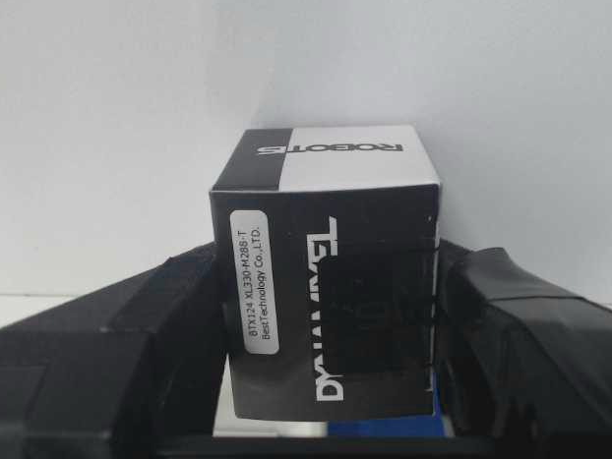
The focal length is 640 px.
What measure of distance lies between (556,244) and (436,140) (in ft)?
0.164

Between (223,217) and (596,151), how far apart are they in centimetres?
11.4

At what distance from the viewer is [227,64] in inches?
6.96

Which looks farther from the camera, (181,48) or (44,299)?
(44,299)

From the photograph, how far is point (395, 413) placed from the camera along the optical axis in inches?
5.90

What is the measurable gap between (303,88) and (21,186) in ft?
0.298

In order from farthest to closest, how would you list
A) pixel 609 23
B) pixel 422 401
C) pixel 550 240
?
pixel 550 240 > pixel 609 23 > pixel 422 401

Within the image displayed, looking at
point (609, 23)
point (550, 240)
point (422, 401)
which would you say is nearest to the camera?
point (422, 401)

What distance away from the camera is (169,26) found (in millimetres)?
173

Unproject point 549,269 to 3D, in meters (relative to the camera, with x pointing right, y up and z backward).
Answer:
(0.075, -0.012, -0.197)

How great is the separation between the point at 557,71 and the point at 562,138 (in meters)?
0.019

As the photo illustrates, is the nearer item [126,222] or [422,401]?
[422,401]

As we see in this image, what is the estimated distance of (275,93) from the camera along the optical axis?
0.179 m

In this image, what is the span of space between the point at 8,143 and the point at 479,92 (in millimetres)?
137

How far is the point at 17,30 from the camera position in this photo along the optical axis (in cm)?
17.6

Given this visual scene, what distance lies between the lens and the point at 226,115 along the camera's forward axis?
0.598 ft

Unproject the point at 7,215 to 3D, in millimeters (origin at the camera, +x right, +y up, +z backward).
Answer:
(-93, 4, -198)

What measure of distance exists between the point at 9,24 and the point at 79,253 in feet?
0.228

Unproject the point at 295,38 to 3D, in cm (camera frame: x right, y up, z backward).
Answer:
(-0.3, 5.1, -17.3)

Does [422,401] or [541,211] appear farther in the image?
[541,211]

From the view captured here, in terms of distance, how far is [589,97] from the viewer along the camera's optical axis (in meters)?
0.177

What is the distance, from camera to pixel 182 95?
0.593 ft

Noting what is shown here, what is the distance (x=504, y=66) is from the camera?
174 mm
